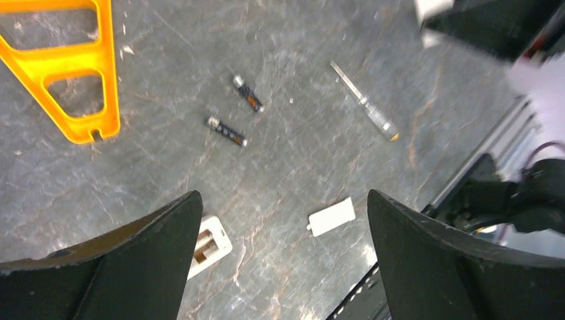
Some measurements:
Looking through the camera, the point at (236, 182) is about 0.279 m away.
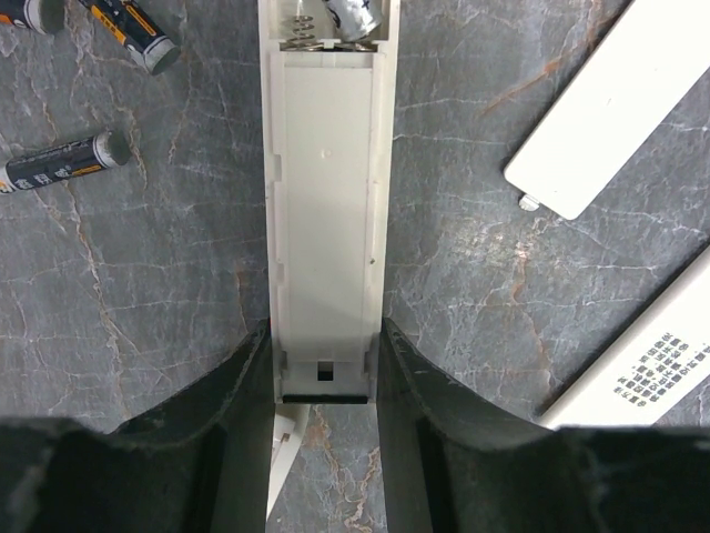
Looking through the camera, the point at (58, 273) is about 0.152 m away.
